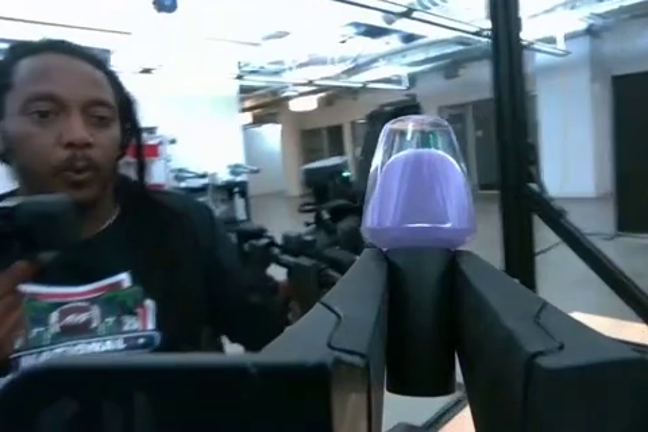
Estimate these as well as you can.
From the image, the width of the purple bottle at (419, 209) is estimated at 2.4 cm.
